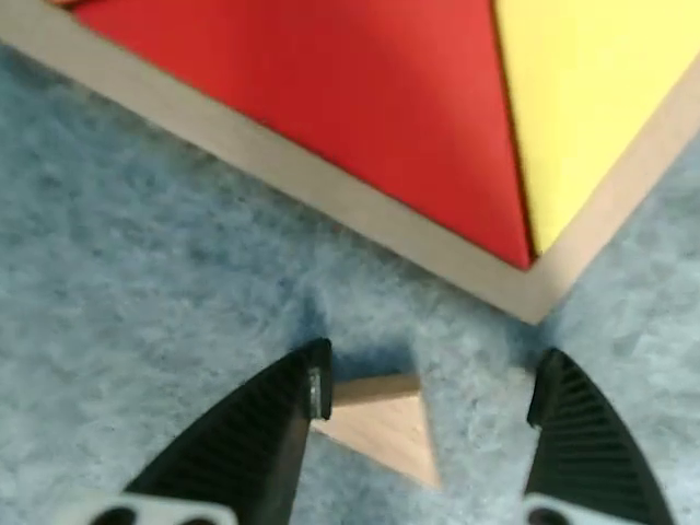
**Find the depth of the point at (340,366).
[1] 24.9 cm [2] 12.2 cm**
[2]

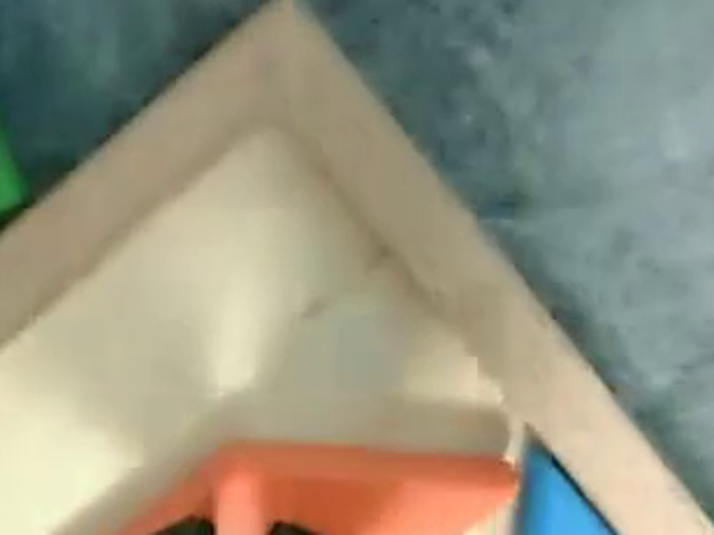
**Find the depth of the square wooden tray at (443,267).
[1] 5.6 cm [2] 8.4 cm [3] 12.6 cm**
[3]

